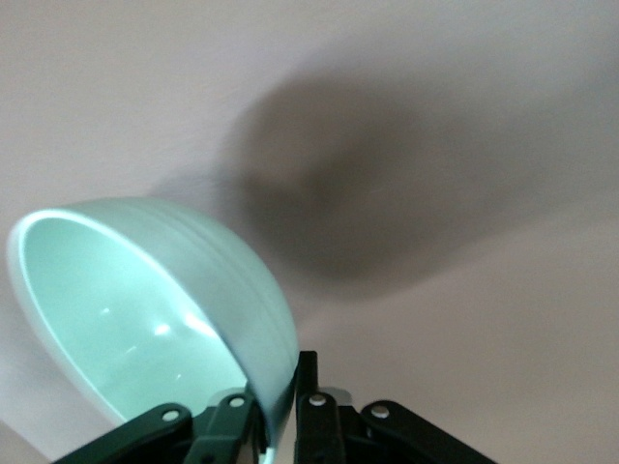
depth from camera for the green bowl at x=127, y=309
a: 192 mm
b: 383 mm

a: 192 mm

camera to pixel x=404, y=236 distance pls
a: 405 mm
b: 784 mm
c: 210 mm

c: 210 mm

i need the depth for pixel x=39, y=445
a: 224 mm
b: 994 mm
c: 472 mm

c: 472 mm

Which object has the greater depth, pixel x=144, y=44 or pixel x=152, y=421?
a: pixel x=144, y=44
b: pixel x=152, y=421

a: pixel x=144, y=44

So how far away from us is pixel x=385, y=182 in this picture?
a: 102 mm
b: 197 mm

b: 197 mm

What's the depth of pixel x=441, y=77 in this frame?
a: 352 mm
b: 166 mm

b: 166 mm

For this image, determine the depth of pixel x=564, y=196.
a: 583 mm
b: 176 mm
c: 320 mm

b: 176 mm

